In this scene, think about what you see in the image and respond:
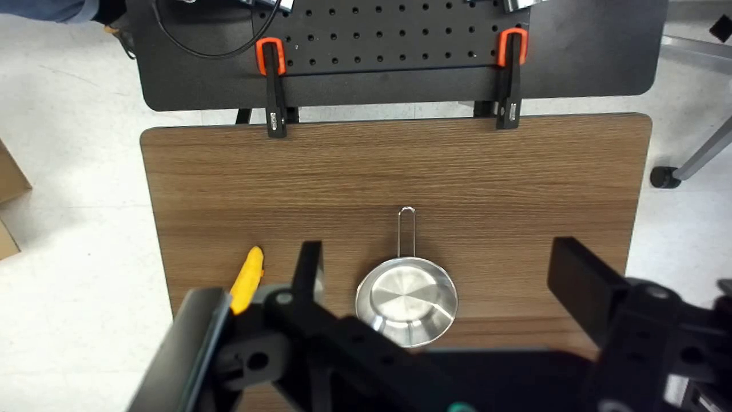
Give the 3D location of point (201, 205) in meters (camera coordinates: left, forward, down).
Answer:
(0.212, 0.536, -0.003)

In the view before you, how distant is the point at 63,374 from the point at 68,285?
37.9 centimetres

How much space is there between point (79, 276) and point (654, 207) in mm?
1823

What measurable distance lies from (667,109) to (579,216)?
892 mm

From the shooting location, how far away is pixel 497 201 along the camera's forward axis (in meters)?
0.529

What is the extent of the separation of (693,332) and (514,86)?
0.379m

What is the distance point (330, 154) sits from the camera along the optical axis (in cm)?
50.9

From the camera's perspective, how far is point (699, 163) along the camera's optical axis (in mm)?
1110

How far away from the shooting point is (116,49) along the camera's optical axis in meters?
1.128

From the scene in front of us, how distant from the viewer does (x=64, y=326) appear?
1.434m

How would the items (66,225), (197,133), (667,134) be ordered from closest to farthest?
(197,133) < (667,134) < (66,225)

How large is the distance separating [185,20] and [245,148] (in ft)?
0.495

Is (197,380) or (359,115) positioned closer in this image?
(197,380)

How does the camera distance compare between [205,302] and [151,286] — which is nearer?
[205,302]

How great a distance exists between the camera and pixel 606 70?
47.5 cm

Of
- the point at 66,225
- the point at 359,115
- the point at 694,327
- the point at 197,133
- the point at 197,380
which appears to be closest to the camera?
the point at 197,380

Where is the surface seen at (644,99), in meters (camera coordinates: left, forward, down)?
(-0.763, 1.156, -0.297)

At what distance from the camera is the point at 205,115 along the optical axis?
3.894ft

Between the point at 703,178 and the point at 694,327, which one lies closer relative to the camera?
the point at 694,327

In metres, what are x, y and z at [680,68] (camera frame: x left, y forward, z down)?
(-0.840, 1.129, -0.373)

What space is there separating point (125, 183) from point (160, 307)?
0.438 metres

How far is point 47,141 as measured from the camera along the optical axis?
1218mm

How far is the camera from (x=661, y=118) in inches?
46.22
